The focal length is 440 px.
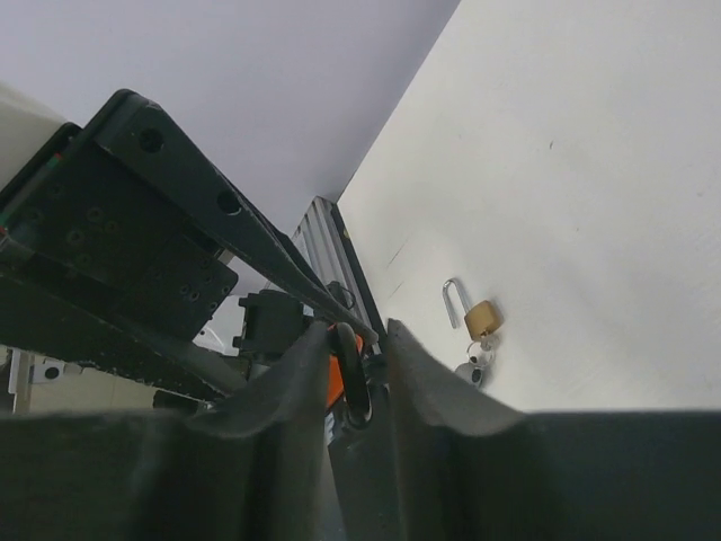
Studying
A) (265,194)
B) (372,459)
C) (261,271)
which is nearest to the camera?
(261,271)

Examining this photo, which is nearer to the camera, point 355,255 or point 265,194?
point 355,255

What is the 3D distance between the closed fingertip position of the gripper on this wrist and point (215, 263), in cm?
8.1

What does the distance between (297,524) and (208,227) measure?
0.356 ft

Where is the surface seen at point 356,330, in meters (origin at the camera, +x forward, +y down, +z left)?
(0.177, 0.022, 0.002)

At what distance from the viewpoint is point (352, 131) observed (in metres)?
0.73

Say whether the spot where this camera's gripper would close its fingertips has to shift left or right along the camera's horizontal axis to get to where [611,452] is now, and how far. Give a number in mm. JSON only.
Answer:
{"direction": "right", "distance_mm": 19}

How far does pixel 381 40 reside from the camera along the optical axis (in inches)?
25.39

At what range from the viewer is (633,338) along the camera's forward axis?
0.29 m

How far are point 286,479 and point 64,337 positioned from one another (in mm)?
114

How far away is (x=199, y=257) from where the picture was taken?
189 mm

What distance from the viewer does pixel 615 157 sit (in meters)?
0.34

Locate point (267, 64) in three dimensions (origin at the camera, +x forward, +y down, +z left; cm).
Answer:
(62.5, -30.3, 13.5)

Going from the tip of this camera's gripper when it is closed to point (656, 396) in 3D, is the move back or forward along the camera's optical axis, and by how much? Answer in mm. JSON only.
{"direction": "forward", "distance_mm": 125}

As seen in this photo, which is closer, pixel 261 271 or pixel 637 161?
pixel 261 271

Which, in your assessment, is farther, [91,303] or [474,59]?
[474,59]

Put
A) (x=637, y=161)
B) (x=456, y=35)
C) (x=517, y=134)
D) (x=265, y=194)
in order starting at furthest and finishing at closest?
(x=265, y=194), (x=456, y=35), (x=517, y=134), (x=637, y=161)

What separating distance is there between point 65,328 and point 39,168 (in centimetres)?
5.3

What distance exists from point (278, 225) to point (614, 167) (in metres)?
0.60

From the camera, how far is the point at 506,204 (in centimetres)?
41.7

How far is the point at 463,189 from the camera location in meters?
0.47

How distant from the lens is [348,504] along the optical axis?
0.51 metres

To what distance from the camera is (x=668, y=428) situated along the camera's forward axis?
3.3 cm

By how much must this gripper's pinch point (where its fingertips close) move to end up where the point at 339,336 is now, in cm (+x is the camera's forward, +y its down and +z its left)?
(0.7, 0.4, 0.6)

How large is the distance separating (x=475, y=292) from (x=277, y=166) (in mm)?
452

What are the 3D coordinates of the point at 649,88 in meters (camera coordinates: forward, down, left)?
(0.324, -0.140, -0.215)

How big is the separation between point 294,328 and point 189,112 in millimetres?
371
